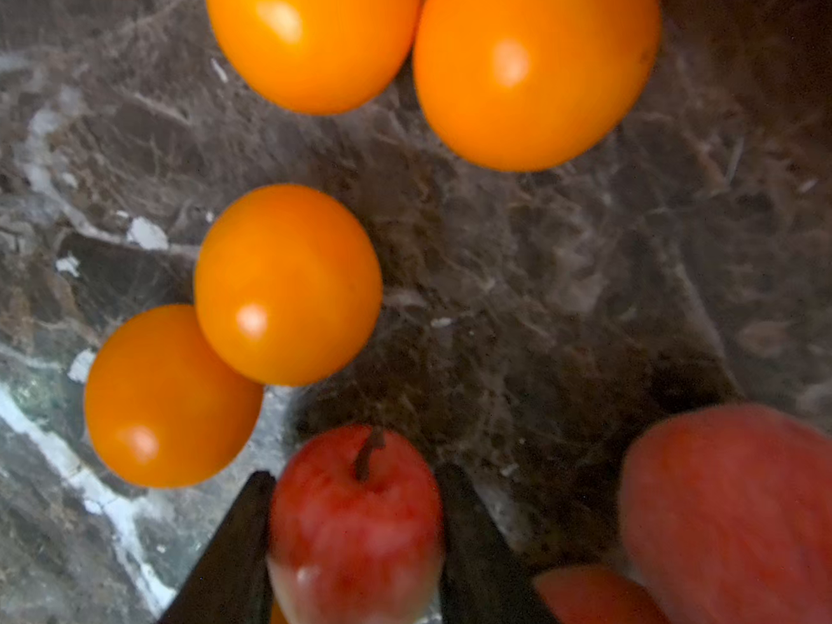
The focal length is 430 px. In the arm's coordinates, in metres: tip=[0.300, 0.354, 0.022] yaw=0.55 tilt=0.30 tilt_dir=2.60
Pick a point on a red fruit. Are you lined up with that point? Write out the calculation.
Red fruit: at (354, 523)
Going straight down, the gripper lands at: (358, 492)
Error right in the picture ≈ 0.002 m
Error up in the picture ≈ 0.011 m (measured in the arm's xy plane; from this camera angle, the point appears below the landing spot)
Picture right, in the arm's axes = (cos(yaw), sin(yaw)) = (cos(0.55), sin(0.55)) = (0.853, 0.523)
Picture up, in the arm's axes = (-sin(yaw), cos(yaw)) = (-0.523, 0.853)
Move = error right × picture right + error up × picture up = 0.002 × (0.853, 0.523) + 0.011 × (-0.523, 0.853) = (-0.004, 0.010) m
Target = tip + move = (0.300, 0.354) + (-0.004, 0.010) = (0.296, 0.364) m
Distance to move = √((-0.004)² + 0.010²) = 0.011 m
Lined up (within 0.02 m)? 0.011 < 0.02, so yes
